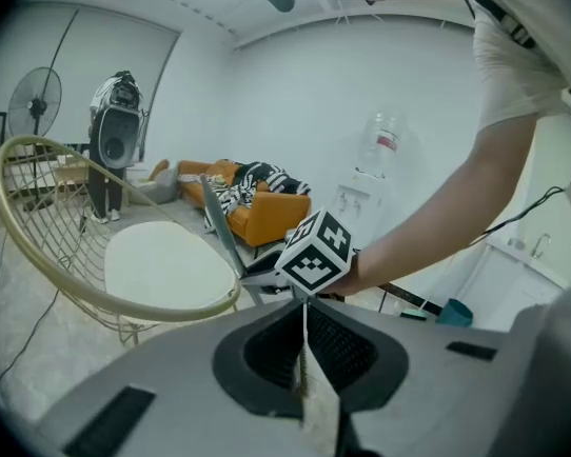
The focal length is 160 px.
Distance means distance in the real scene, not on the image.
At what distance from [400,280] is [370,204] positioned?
832 millimetres

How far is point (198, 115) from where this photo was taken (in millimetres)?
2160

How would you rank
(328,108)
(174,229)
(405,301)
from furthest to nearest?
(328,108) > (405,301) > (174,229)

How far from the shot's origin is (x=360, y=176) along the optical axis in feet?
3.027

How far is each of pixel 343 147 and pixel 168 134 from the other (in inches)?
104.01

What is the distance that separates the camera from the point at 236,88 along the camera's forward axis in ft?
6.618

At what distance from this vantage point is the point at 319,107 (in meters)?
1.332

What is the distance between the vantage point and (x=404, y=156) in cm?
99.6

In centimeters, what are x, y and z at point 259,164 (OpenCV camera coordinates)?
(-26.2, -62.3, 149.1)

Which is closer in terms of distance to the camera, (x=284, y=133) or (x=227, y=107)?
(x=284, y=133)

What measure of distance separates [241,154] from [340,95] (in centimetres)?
149.1

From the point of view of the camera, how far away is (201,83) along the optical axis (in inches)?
75.03

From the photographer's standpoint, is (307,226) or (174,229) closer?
(307,226)

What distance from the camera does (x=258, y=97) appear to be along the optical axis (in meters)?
1.775

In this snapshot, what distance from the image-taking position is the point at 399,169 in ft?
3.403

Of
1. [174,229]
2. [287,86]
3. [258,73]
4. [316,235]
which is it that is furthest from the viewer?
[258,73]

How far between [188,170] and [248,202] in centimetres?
133.6

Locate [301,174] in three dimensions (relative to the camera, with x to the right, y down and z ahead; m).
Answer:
(0.165, -0.566, 1.589)

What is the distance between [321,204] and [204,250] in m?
1.242

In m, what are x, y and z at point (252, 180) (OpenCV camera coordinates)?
(-0.321, -0.453, 1.469)

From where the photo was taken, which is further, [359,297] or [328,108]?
[328,108]

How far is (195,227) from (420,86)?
2451 millimetres

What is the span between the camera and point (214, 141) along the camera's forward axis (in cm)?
252.6
